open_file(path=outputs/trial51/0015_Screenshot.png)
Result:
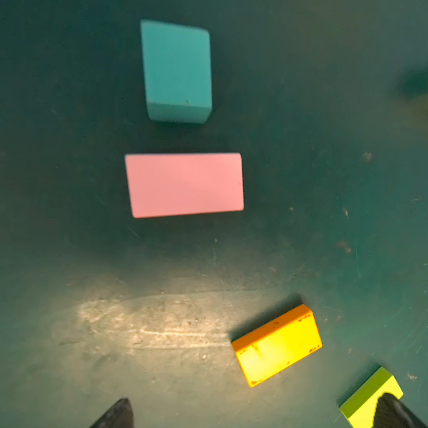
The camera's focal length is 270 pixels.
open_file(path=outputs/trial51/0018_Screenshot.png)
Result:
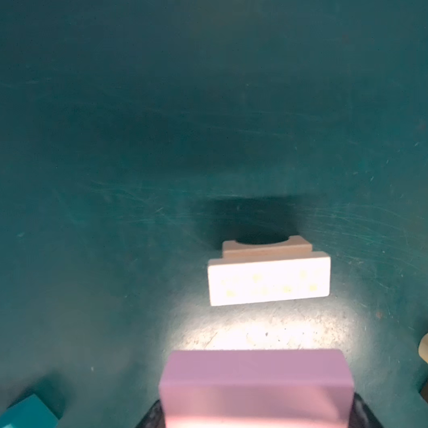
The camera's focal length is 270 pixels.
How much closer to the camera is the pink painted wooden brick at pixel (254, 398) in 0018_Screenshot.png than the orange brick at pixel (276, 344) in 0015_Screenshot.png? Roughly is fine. 0.10 m.
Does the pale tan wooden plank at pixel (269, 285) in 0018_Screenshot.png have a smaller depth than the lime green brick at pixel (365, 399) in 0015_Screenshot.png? Yes.
